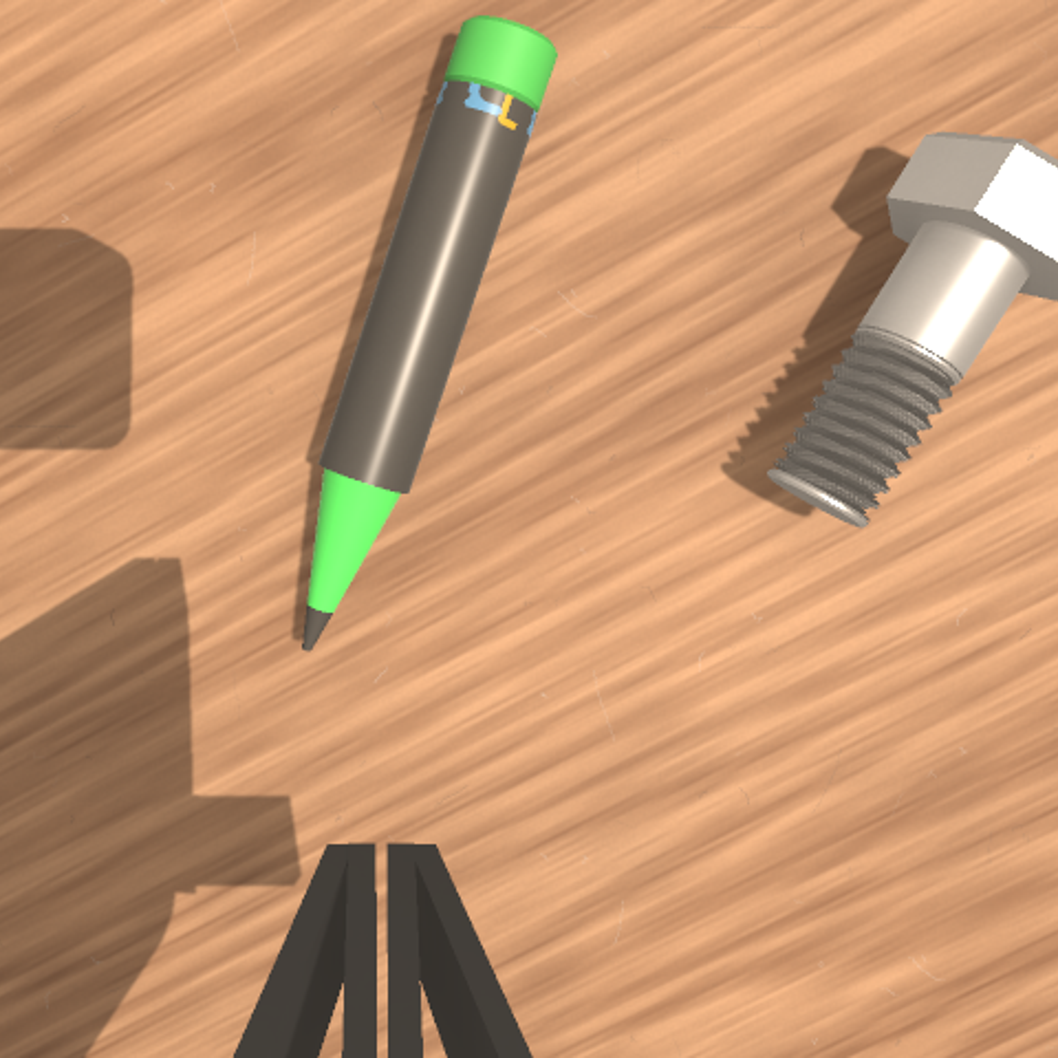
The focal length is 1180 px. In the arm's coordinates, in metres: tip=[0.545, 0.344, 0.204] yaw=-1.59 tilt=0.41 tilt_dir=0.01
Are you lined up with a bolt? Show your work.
Bolt: at (929, 311)
Going straight down, the gripper lands at: (390, 584)
Error right in the image ≈ 0.090 m
Error up in the image ≈ 0.050 m
Image right, in the arm's axes = (cos(yaw), sin(yaw)) = (cos(-1.59), sin(-1.59)) = (-0.019, -1.000)
Image up, in the arm's axes = (-sin(yaw), cos(yaw)) = (1.000, -0.019)
Move = error right × image right + error up × image up = 0.090 × (-0.019, -1.000) + 0.050 × (1.000, -0.019) = (0.048, -0.091) m
Goal = tip + move = (0.545, 0.344) + (0.048, -0.091) = (0.593, 0.253) m
Length of the move = √(0.048² + (-0.091)²) = 0.103 m
Lined up (within 0.02 m)? 0.103 ≥ 0.02, so no
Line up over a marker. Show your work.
Marker: at (424, 294)
Going straight down, the gripper lands at: (390, 584)
Error right in the image ≈ 0.006 m
Error up in the image ≈ 0.055 m
Image right, in the arm's axes = (cos(yaw), sin(yaw)) = (cos(-1.59), sin(-1.59)) = (-0.019, -1.000)
Image up, in the arm's axes = (-sin(yaw), cos(yaw)) = (1.000, -0.019)
Move = error right × image right + error up × image up = 0.006 × (-0.019, -1.000) + 0.055 × (1.000, -0.019) = (0.055, -0.007) m
Goal = tip + move = (0.545, 0.344) + (0.055, -0.007) = (0.600, 0.337) m
Length of the move = √(0.055² + (-0.007)²) = 0.055 m
Lined up to begin with (within 0.02 m)? 0.055 ≥ 0.02, so no
